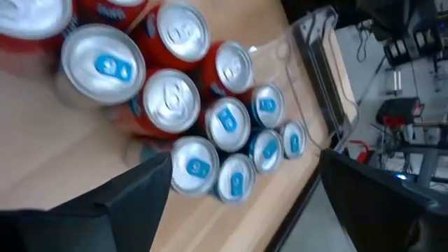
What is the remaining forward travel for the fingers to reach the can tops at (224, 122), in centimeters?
12.2
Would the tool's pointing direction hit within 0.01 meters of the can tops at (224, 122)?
nope
